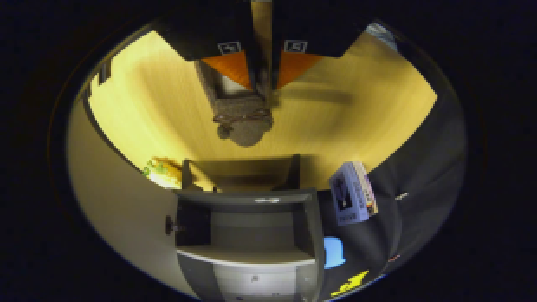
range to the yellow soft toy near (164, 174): 34.1 cm
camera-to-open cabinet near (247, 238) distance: 41.3 cm
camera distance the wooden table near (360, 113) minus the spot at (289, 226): -20.4 cm
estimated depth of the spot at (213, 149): 32.3 cm
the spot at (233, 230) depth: 43.9 cm
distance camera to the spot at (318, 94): 20.7 cm
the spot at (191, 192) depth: 27.0 cm
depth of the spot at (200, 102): 21.2 cm
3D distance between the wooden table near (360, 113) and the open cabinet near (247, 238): 59.2 cm
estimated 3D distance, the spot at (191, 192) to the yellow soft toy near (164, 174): 16.6 cm
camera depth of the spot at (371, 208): 27.5 cm
